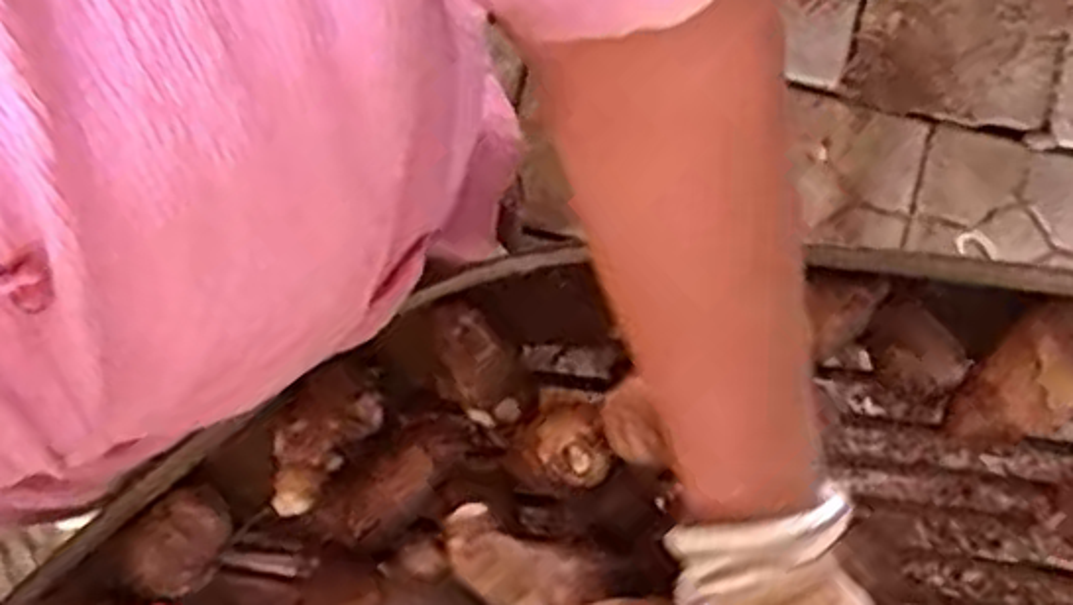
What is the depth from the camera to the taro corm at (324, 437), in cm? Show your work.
Edge pixels: (376, 376), (271, 500)
Physical span parallel to the image plane ≈ 7.6 cm
Apparent span = √((376 - 271)² + (500 - 376)²) = 162 px
Focal length ≈ 1120 px
Distance = focal length · physical span / apparent span = 1120 · 7.6 / 162 = 52.5 cm
